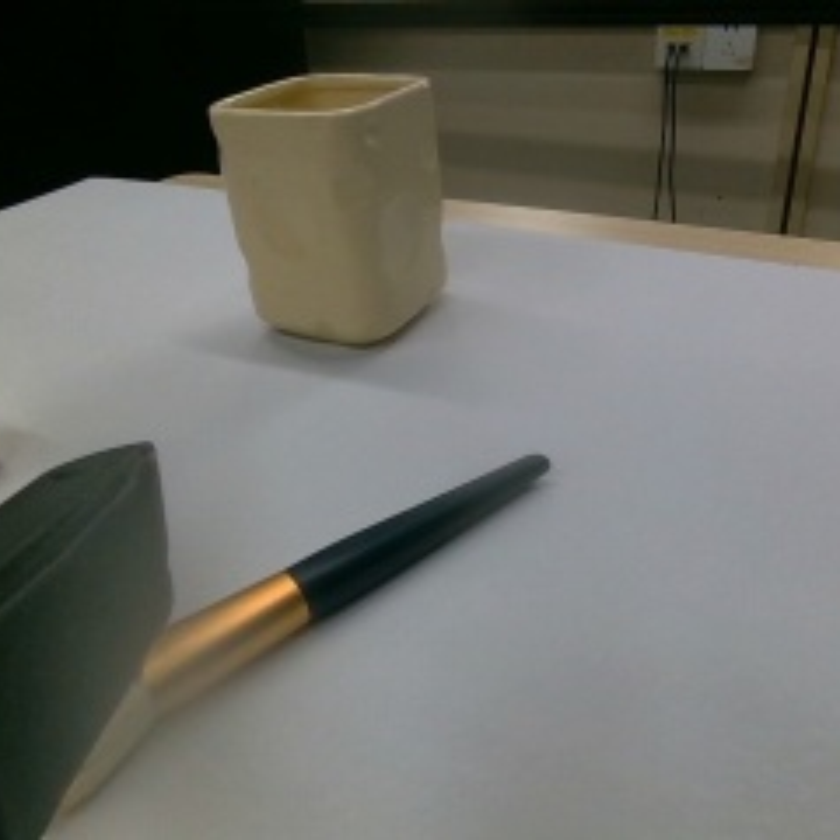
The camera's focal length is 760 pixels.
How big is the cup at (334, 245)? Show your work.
Actual span ~ 14.0 cm
Edge pixels: (319, 74), (343, 346)
Span in pixels = sqrt((343 - 319)**2 + (346 - 74)**2) = 273 px
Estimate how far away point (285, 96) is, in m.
0.370
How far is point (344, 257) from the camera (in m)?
0.333
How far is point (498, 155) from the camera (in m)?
1.612
